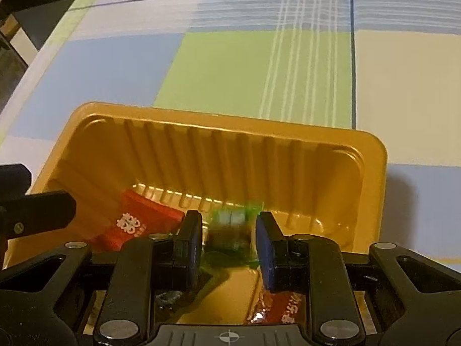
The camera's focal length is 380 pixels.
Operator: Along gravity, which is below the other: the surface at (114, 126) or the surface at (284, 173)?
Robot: the surface at (284, 173)
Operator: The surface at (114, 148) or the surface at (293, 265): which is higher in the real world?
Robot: the surface at (293, 265)
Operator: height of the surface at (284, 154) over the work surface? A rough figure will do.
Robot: roughly 5 centimeters
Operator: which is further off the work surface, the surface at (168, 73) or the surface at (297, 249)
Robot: the surface at (297, 249)
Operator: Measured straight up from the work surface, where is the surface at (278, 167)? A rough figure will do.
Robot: roughly 4 centimeters
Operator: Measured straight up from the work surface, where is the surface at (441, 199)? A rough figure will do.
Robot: roughly 0 centimeters
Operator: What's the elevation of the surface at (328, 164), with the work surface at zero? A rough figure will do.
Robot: roughly 5 centimeters
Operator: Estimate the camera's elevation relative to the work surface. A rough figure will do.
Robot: roughly 23 centimeters
